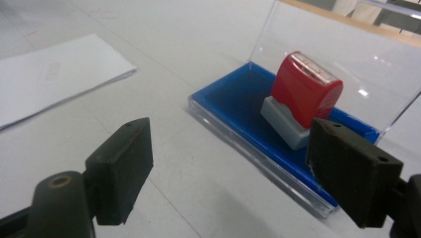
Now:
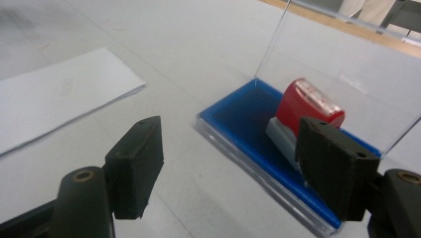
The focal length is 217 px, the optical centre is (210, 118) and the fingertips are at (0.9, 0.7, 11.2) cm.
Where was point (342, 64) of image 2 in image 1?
[336, 50]
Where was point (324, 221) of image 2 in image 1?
[323, 201]
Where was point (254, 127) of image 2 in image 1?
[249, 107]
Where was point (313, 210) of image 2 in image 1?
[311, 189]
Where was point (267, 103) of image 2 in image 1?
[262, 85]
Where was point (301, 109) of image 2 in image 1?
[297, 83]
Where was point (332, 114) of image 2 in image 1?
[329, 84]
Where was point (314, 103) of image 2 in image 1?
[310, 75]
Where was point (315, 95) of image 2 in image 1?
[311, 67]
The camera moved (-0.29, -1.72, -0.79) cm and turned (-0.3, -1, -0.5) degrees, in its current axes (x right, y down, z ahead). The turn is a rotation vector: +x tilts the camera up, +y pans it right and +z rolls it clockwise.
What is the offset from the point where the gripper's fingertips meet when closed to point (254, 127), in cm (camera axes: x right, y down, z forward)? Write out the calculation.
Same point in image 1: (249, 107)
Lens distortion: small
With the camera's turn undone = (249, 107) rotated by (0.3, 1, 0.5) degrees = (253, 106)
Parallax in y = 106 - 127 = -21 px
Pixels from centre = 106 - 118 = -12 px
Depth = (focal length * move down - pixels from centre * move ahead) / parallax = (217 * (-1.72) - (-12) * (-0.79)) / (-21) = (-373.24 - 9.48) / (-21) = -382.72 / (-21) = 18.2 cm
Right of the camera = (x - centre x) * depth / focal length = (254 - 210) * 18.2 / 217 = 3.7 cm
Down from the camera = (y - centre y) * depth / focal length = (127 - 118) * 18.2 / 217 = 0.8 cm
Offset = (right, down, depth) - fingertips = (3.7, 0.8, 18.2) - (0.9, 0.7, 11.2) = (2.8, 0.1, 7.0) cm
Would the fingertips close on that exact spot? no
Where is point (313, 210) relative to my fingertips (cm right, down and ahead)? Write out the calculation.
Same point in image 1: (311, 189)
Lens distortion: small
With the camera's turn undone = (311, 189) rotated by (0.3, 1, 0.5) degrees = (315, 189)
Parallax in y = 189 - 210 = -21 px
Pixels from centre = 189 - 118 = 71 px
Depth = (focal length * move down - pixels from centre * move ahead) / parallax = (217 * (-1.72) - 71 * (-0.79)) / (-21) = (-373.24 - (-56.09)) / (-21) = -317.15 / (-21) = 15.1 cm
Right of the camera: about 7.3 cm
Down from the camera: about 6.5 cm
Offset = (right, down, depth) - fingertips = (7.3, 6.5, 15.1) - (0.9, 0.7, 11.2) = (6.4, 5.8, 3.9) cm
Would the fingertips close on that exact spot? no
